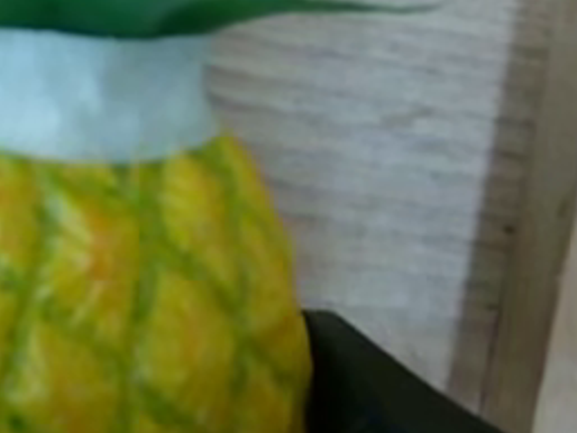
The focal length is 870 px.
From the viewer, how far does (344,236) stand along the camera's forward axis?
143mm

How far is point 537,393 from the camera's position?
13.9cm

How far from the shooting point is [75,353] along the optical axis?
76 millimetres

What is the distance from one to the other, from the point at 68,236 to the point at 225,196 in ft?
0.054

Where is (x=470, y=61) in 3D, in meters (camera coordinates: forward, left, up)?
(0.141, -0.028, 0.025)

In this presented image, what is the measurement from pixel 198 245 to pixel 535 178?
78mm

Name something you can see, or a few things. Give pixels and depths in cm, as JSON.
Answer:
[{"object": "glossy yellow plastic pineapple", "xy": [61, 373], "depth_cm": 7.6}]

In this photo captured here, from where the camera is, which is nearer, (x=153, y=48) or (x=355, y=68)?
(x=153, y=48)

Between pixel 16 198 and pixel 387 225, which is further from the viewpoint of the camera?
pixel 387 225

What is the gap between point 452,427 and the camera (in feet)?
0.280

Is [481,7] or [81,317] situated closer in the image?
[81,317]

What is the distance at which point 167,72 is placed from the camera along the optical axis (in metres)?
0.081

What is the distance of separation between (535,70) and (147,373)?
9.1cm

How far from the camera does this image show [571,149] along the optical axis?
0.444ft

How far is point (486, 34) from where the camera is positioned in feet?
0.462

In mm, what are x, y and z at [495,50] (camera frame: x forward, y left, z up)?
(142, -32, 27)

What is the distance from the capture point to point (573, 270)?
0.136 m

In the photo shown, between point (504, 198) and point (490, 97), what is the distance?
17mm
